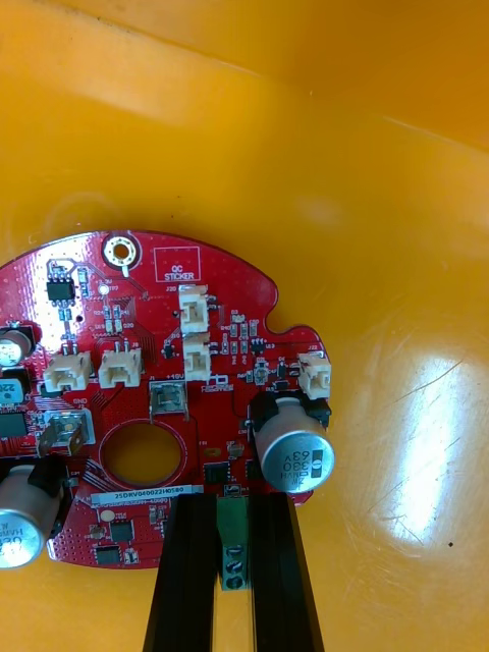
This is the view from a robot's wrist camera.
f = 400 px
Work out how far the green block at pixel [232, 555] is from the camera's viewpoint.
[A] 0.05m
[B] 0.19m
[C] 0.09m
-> [C] 0.09m
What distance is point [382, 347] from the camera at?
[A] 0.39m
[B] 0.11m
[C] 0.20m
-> [B] 0.11m
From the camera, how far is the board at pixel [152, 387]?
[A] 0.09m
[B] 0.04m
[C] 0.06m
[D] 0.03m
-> [A] 0.09m
